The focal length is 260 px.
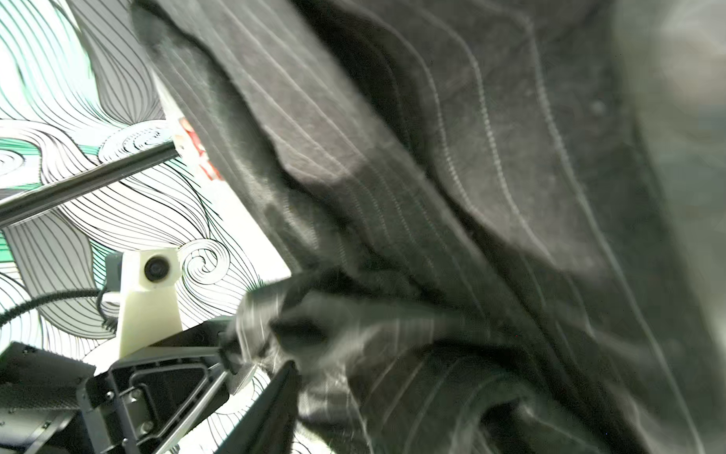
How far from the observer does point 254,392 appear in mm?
477

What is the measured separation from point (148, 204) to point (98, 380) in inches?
22.04

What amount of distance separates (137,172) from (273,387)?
747mm

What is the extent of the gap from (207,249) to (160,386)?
1.821 feet

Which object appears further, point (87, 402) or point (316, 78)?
point (87, 402)

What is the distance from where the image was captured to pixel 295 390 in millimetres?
91

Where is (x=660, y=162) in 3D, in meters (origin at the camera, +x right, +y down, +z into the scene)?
(0.051, -0.010, 0.044)

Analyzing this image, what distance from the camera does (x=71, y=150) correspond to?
47.0 cm

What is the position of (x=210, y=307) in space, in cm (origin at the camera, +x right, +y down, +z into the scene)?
(-37.7, 18.7, 66.6)

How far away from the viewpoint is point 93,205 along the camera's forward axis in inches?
22.76

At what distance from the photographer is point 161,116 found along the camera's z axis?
0.500 metres

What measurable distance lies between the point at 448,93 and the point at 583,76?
0.93 inches

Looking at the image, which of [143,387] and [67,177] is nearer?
[143,387]

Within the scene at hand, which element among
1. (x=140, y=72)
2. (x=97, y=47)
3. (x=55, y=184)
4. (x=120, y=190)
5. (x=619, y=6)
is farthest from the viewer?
(x=120, y=190)

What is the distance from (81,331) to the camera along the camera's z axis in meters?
0.553

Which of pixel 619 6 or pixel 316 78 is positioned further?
pixel 316 78

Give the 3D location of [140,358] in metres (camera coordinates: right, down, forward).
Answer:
(-0.151, 0.083, 0.183)

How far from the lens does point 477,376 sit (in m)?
0.077

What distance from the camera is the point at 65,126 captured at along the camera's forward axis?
412 mm

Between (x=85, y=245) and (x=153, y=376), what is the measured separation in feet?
1.929

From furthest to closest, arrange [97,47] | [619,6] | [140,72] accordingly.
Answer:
[140,72], [97,47], [619,6]

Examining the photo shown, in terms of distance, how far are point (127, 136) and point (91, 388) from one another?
1.624 ft

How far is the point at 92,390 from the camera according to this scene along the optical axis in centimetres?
18.3
